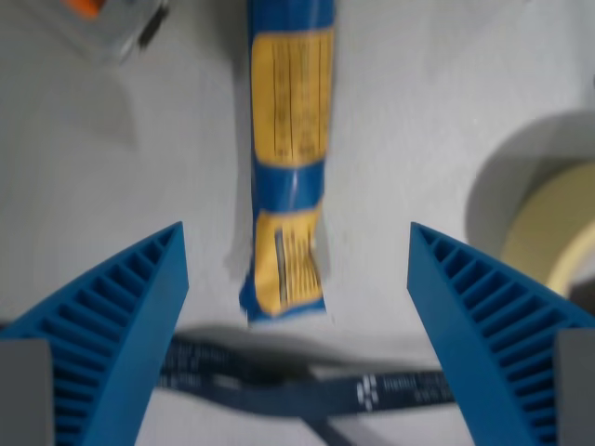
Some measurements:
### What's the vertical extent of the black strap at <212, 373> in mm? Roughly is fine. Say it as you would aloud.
Twenty-one millimetres.

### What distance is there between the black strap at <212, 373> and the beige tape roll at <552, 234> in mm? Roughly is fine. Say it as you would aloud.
One hundred seventy-six millimetres.

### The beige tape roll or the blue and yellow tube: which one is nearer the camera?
The blue and yellow tube.

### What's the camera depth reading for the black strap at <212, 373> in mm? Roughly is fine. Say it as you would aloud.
Two hundred ninety-one millimetres.

